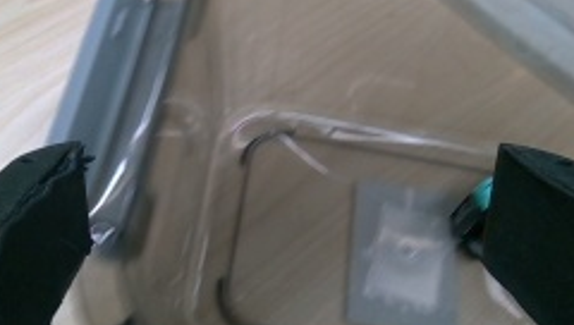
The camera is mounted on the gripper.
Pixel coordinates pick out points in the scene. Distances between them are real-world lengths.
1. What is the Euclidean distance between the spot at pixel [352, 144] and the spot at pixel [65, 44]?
About 16.9 cm.
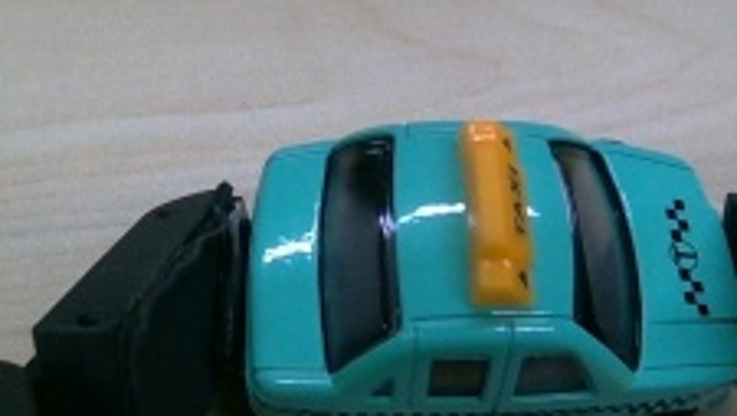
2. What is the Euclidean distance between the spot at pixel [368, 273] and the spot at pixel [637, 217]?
About 3.1 cm.
